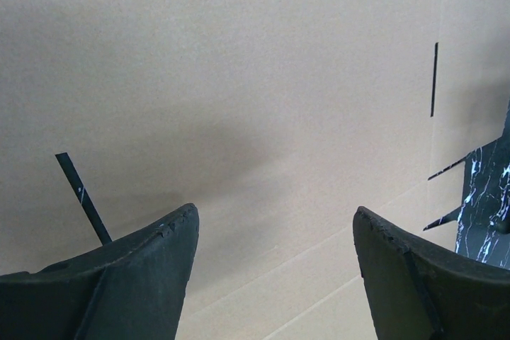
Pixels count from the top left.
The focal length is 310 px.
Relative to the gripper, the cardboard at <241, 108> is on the left.
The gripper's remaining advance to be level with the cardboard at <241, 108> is 5 centimetres.
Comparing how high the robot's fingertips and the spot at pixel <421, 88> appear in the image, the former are lower.
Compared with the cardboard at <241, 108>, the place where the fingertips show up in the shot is lower.
